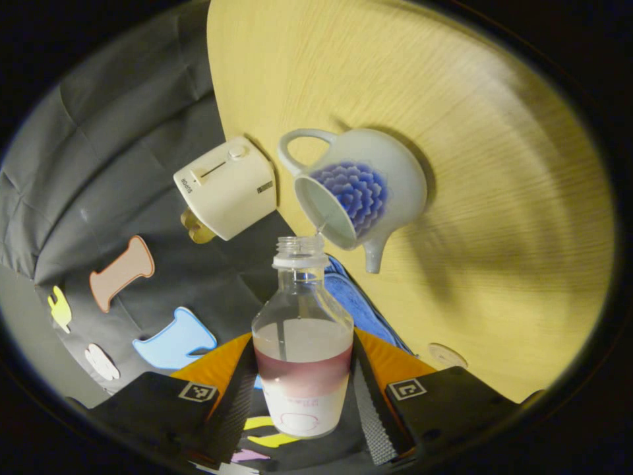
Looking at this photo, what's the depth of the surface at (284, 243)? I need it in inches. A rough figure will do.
I'd estimate 5 in.

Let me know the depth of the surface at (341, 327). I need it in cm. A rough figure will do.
About 11 cm from the camera.

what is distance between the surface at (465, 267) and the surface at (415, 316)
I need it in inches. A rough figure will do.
approx 8 in

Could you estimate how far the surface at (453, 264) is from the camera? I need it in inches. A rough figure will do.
Maybe 7 in.

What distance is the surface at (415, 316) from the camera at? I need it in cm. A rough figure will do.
It's roughly 30 cm from the lens.

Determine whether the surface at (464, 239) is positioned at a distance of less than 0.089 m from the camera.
no

